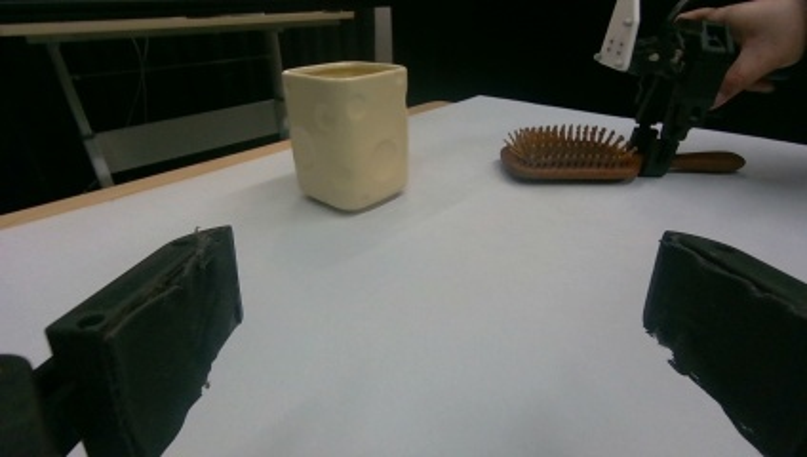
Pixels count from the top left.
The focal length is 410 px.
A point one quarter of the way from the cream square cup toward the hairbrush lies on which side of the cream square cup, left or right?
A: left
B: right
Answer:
B
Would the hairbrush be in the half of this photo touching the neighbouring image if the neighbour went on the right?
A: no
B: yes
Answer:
B
